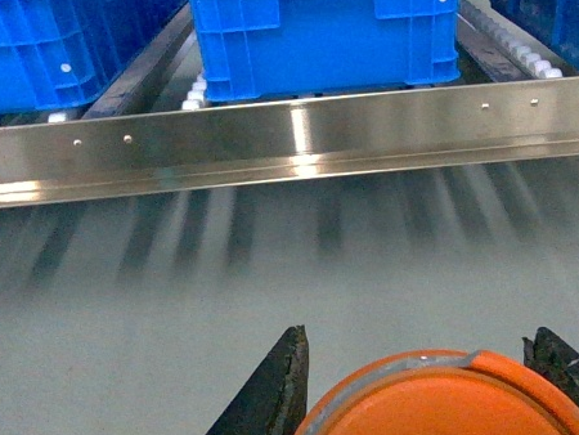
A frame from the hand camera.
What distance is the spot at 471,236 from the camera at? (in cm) about 91.7 cm
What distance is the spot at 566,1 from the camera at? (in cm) about 66.5 cm
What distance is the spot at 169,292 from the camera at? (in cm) about 92.3 cm
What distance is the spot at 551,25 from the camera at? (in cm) about 72.3 cm
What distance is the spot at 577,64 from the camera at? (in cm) about 65.6 cm
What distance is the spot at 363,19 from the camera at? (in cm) about 60.3 cm
